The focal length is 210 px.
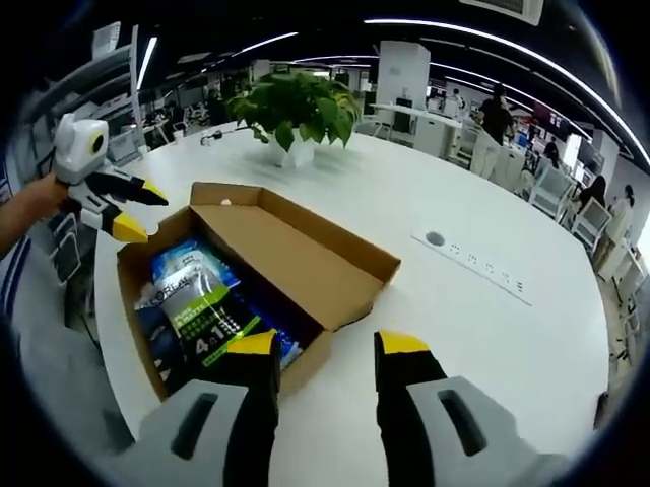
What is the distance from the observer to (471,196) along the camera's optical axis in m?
0.539

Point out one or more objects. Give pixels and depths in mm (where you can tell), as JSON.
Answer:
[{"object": "brown cardboard shoe box", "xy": [309, 357], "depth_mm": 155}, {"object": "table", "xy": [488, 334], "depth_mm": 225}, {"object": "potted green plant", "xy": [295, 112], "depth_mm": 459}, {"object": "cable port", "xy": [435, 239]}]

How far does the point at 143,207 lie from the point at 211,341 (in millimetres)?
571

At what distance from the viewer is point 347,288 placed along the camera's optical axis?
238 millimetres

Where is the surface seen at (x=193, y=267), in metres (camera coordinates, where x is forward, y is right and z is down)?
(0.238, -0.172, 0.036)

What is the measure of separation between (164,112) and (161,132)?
0.911 metres

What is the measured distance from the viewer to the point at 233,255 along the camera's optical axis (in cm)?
23.1

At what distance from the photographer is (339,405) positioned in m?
0.176

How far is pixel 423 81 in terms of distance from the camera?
3.708m

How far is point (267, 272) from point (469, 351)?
277 millimetres

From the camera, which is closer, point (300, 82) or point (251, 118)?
point (300, 82)

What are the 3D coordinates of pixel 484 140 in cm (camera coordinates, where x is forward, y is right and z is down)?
(174.0, 180.7, -113.2)

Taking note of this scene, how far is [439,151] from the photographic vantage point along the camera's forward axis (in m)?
2.490

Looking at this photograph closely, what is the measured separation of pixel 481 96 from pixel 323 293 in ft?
22.323

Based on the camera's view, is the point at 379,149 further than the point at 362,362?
Yes

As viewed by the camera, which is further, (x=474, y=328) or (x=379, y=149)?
(x=379, y=149)

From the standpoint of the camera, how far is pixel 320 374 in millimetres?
204

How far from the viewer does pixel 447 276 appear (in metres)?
0.312
